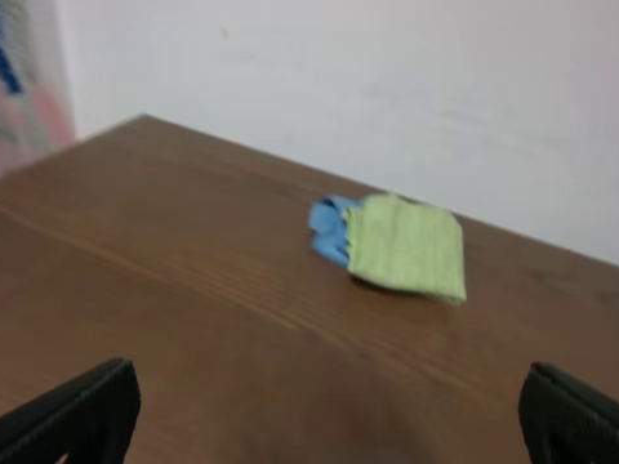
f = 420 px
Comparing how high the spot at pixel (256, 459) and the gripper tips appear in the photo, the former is lower.
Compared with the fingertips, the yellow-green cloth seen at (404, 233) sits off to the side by 4 inches to the right.
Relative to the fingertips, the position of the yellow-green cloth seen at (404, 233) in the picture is higher.
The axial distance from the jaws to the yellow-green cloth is 15 inches.
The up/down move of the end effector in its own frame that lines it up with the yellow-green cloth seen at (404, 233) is 6 inches down.
